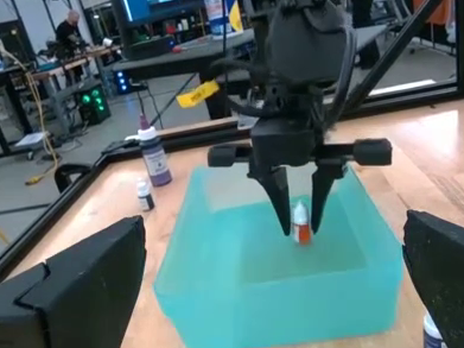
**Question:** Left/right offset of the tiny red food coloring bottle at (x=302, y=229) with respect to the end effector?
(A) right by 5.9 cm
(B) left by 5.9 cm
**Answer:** A

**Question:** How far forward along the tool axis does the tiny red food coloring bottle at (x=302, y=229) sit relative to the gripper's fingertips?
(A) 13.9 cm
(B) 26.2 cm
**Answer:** B

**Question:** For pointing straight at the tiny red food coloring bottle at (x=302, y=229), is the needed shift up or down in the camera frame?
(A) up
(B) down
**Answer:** B

